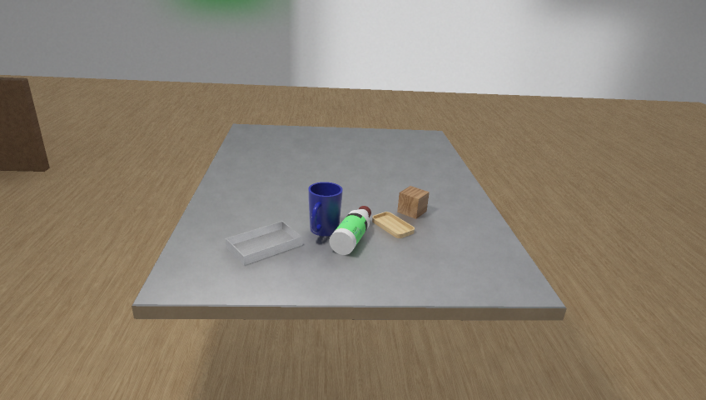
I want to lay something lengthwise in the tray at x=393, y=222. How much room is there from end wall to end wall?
~89 mm.
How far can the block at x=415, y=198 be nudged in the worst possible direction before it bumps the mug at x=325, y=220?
~153 mm.
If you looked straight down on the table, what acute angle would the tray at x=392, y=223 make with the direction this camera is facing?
~38 deg.
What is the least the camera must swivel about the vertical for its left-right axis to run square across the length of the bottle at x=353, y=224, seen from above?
~18 deg.
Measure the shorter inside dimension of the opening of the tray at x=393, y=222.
~46 mm.
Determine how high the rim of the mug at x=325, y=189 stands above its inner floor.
~87 mm.
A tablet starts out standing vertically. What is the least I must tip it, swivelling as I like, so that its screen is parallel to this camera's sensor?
~26 deg.
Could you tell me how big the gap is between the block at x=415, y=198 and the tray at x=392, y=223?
~29 mm.
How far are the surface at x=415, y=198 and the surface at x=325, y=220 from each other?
~216 mm.
